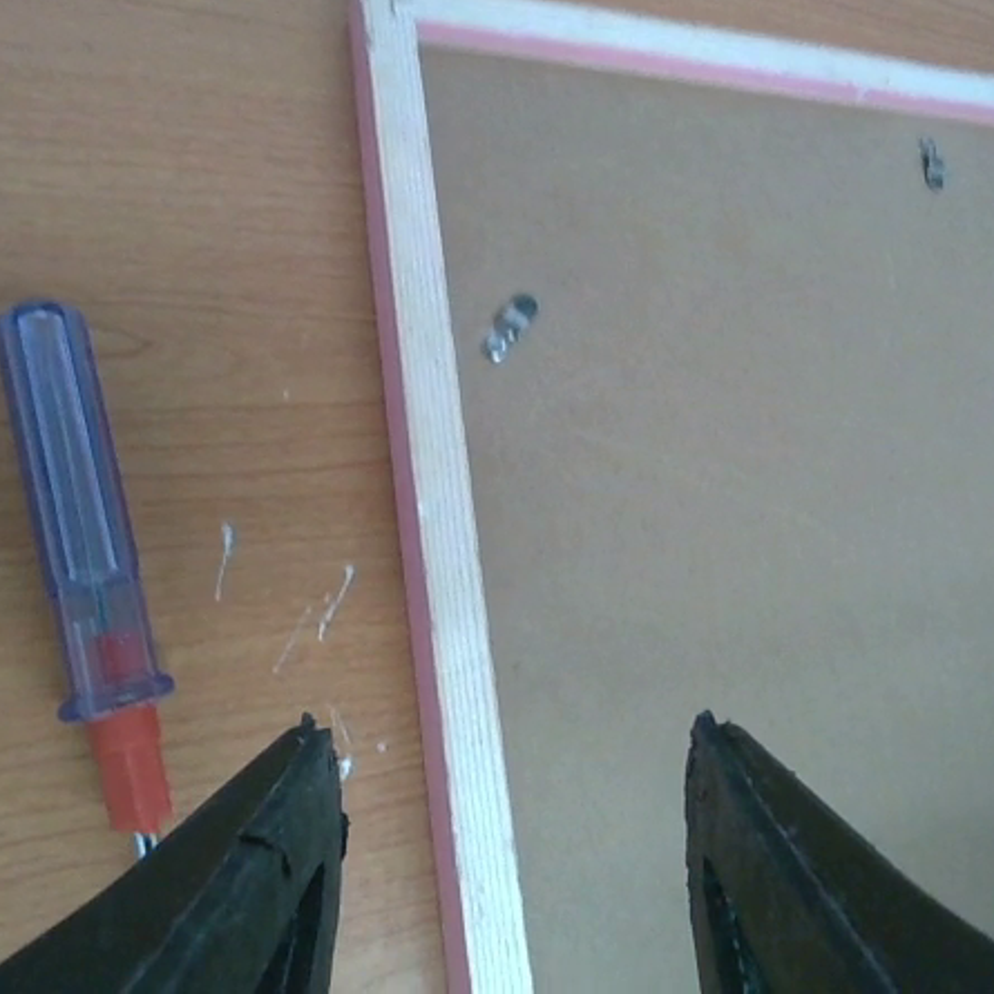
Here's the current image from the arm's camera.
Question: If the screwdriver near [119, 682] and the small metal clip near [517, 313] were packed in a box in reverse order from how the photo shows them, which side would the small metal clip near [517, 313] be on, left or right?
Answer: Left

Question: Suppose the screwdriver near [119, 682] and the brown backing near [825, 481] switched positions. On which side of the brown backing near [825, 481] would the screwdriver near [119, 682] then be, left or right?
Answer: Right

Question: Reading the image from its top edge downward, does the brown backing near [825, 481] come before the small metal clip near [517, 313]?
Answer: No

